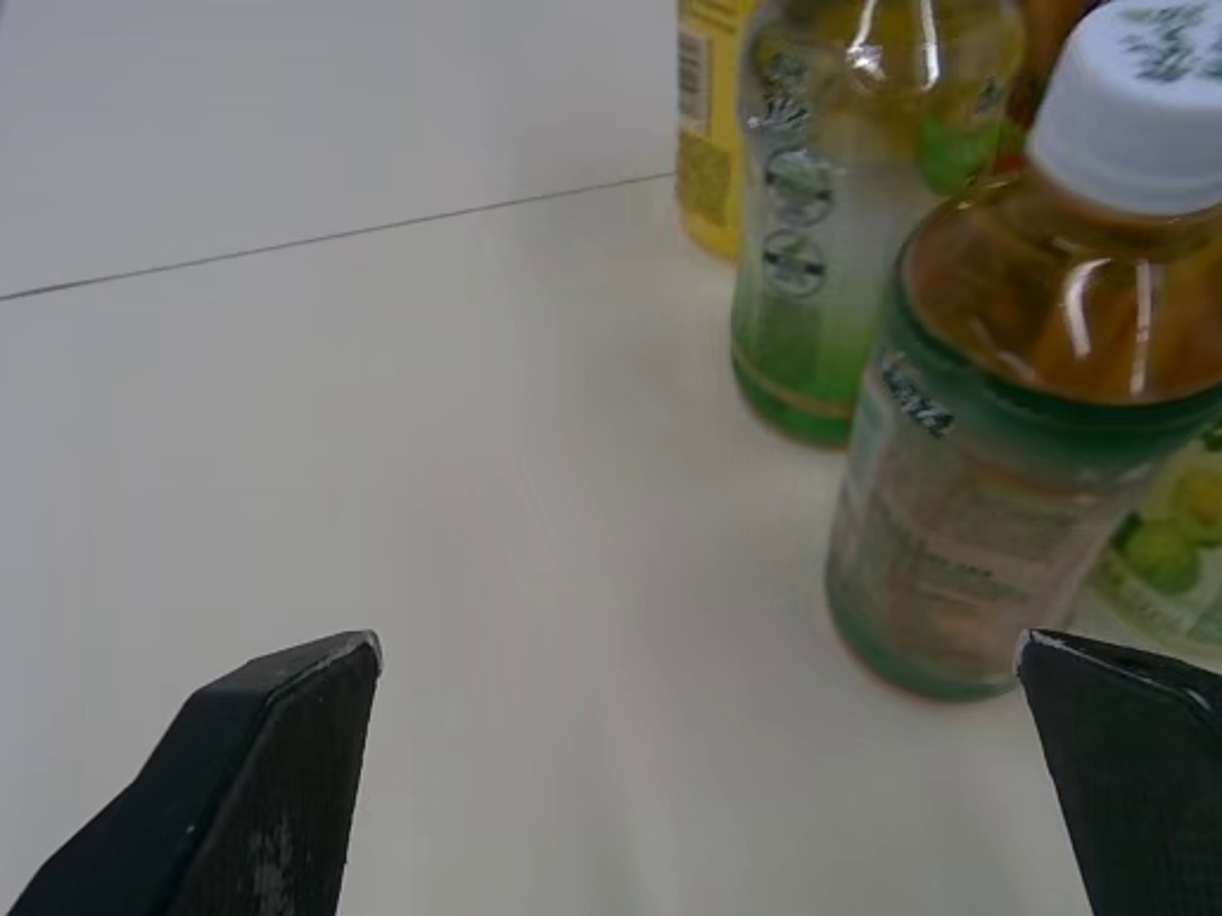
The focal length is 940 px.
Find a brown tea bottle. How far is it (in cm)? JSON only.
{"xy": [1021, 452], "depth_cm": 15.8}
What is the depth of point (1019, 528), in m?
0.173
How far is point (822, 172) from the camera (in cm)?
21.1
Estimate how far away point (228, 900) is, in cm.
6.4
